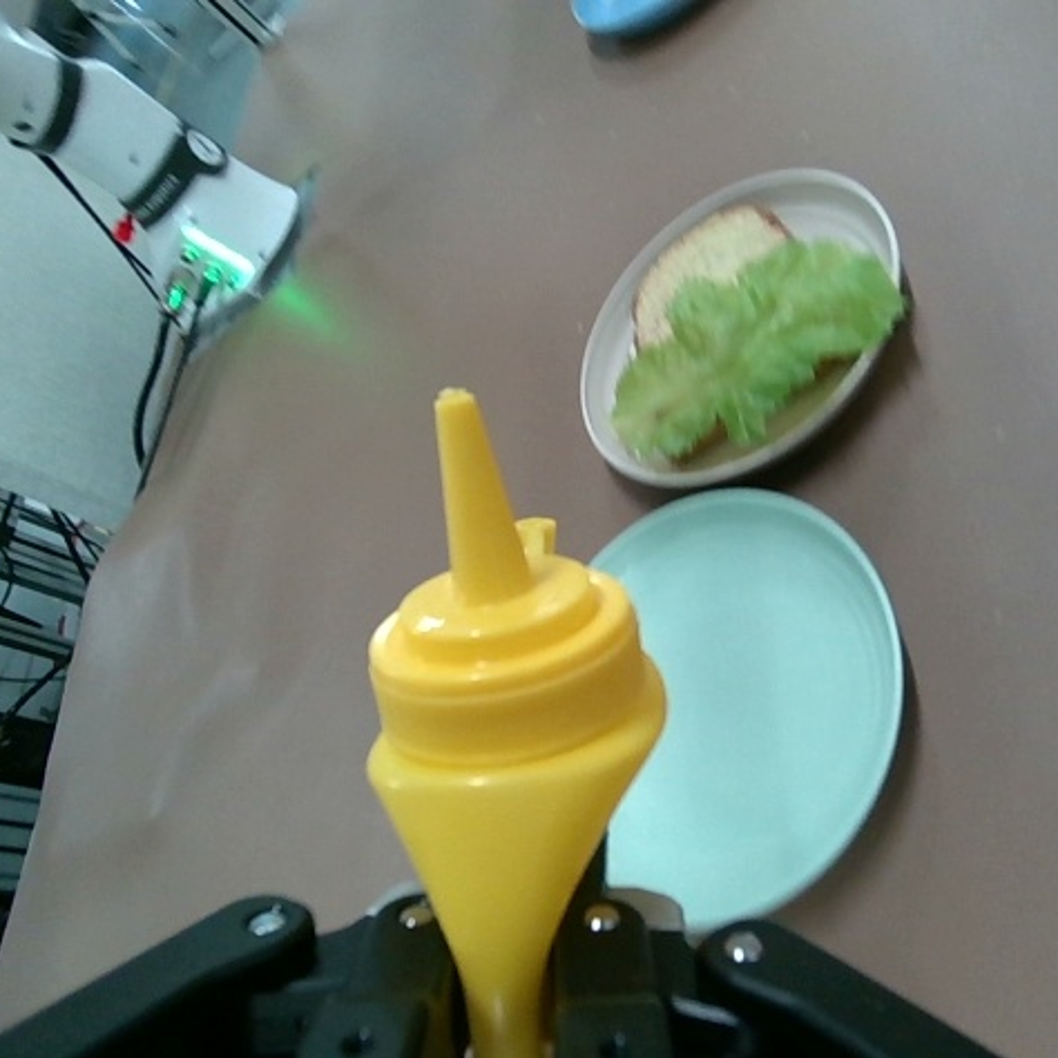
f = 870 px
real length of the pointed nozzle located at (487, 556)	2.9 cm
